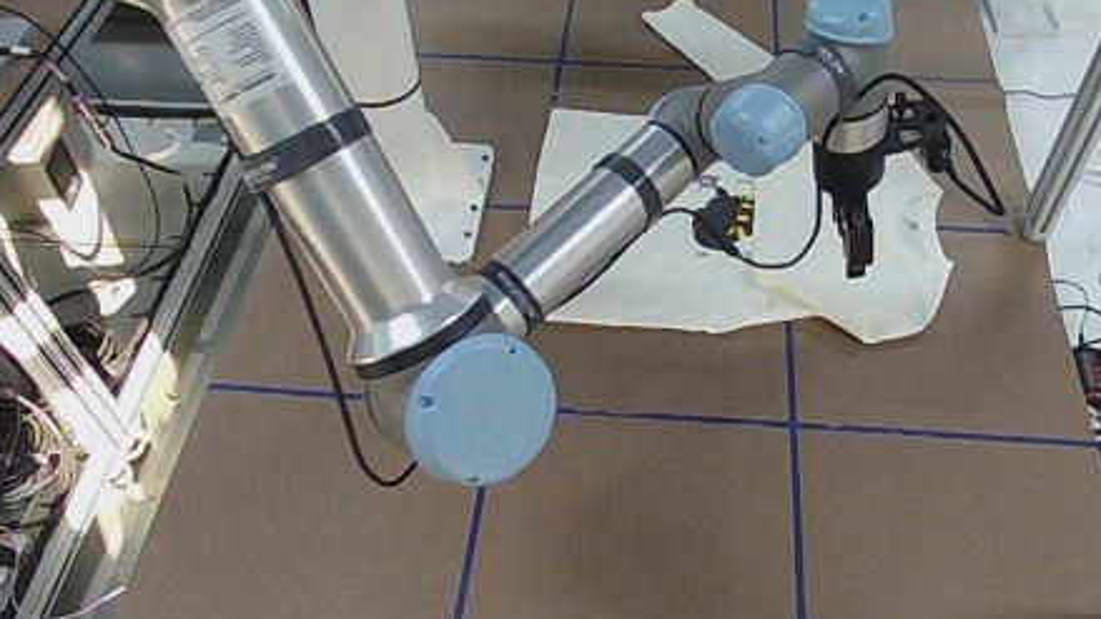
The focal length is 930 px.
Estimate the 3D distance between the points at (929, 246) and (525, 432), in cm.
96.7
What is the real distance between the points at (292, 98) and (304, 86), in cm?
1.2
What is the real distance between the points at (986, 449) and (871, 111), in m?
0.53
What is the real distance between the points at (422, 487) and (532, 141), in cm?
70.2
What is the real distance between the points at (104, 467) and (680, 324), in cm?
143.2
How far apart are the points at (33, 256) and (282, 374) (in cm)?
162.6
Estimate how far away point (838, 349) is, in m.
1.31
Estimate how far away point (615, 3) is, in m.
1.85
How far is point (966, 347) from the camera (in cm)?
132.6
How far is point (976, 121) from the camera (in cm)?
162.7
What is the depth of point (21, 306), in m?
1.74
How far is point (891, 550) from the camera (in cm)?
113.0
